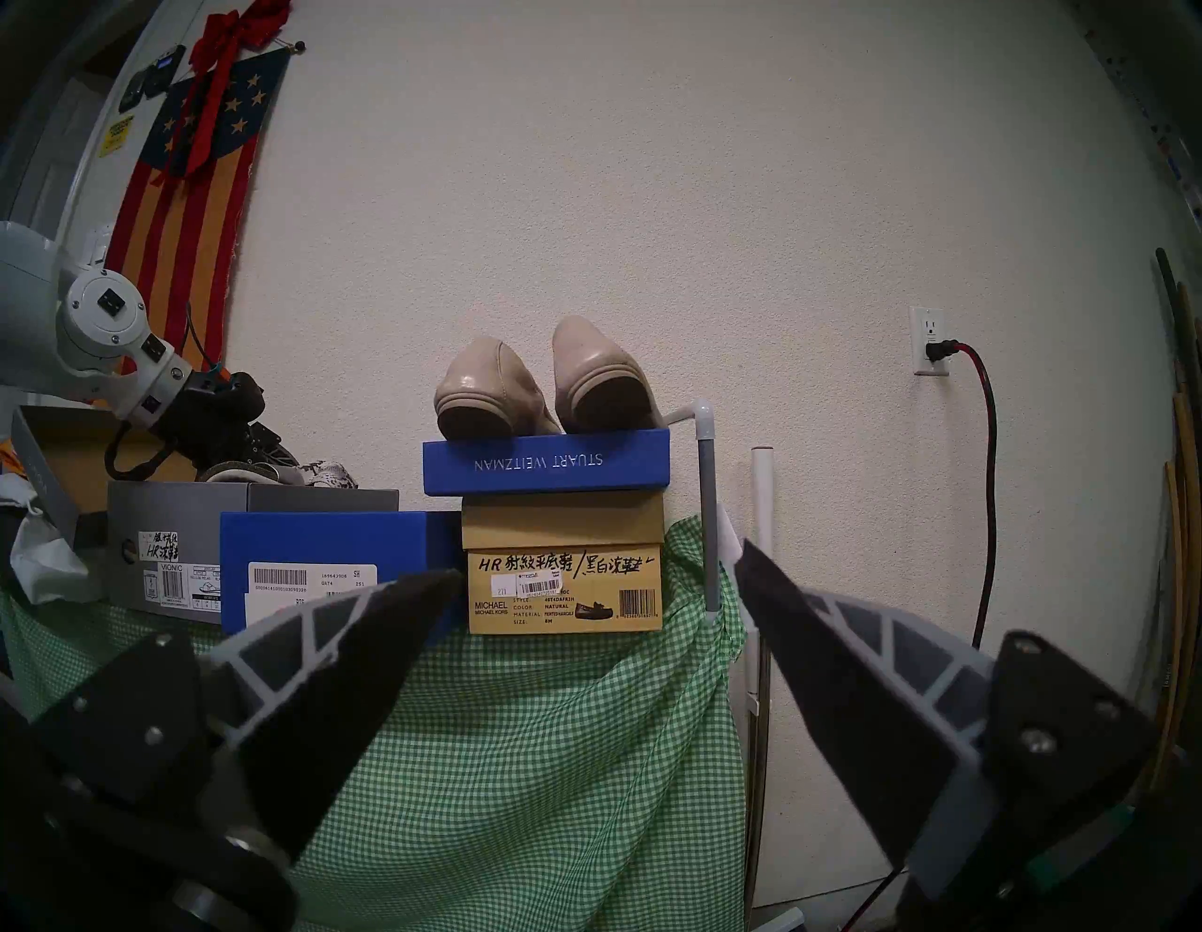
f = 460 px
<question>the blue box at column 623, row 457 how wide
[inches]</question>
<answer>1.4 inches</answer>
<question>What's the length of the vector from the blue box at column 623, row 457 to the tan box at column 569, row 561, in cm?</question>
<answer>9.0 centimetres</answer>
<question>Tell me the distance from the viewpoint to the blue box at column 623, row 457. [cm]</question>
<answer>29.0 centimetres</answer>
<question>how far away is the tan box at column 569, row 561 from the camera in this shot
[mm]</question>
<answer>325 millimetres</answer>
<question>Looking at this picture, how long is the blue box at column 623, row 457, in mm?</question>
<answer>166 millimetres</answer>
